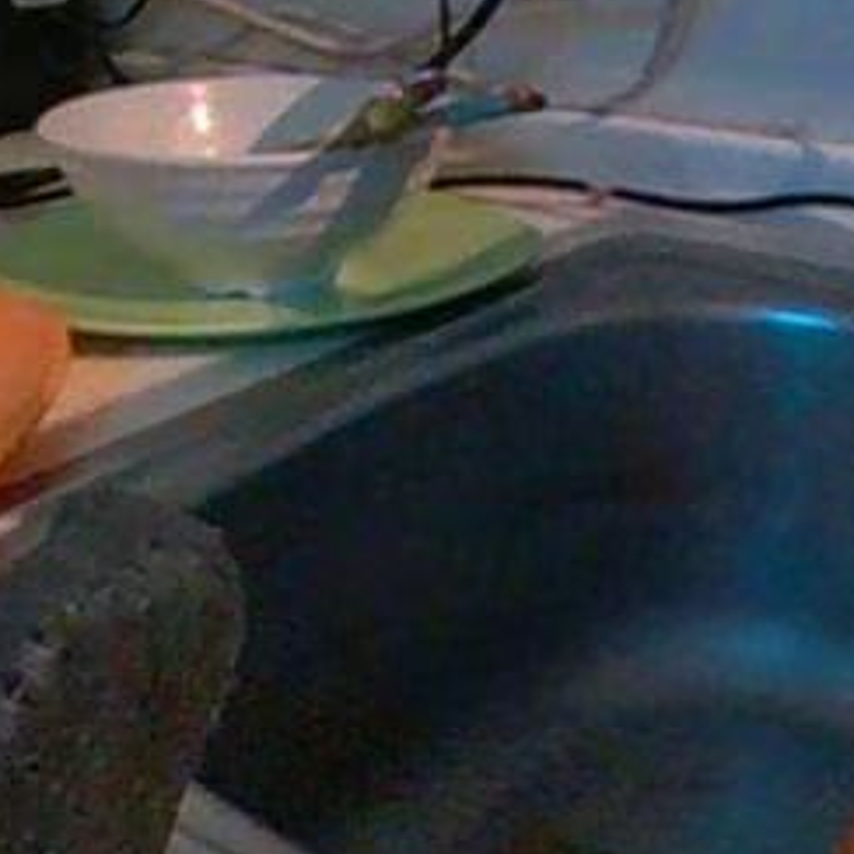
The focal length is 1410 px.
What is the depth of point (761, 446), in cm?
57.7
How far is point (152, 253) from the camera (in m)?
0.54
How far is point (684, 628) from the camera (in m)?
0.60
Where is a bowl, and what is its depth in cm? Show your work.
Location: (204, 176)
Edges: (71, 185), (414, 185)
Size in pixels = 414 - 71 = 343 px
Actual size ≈ 12.7 cm
Distance from the camera = focal length × actual size / size in pixels = 1410 × 12.7 / 343 = 52.2 cm
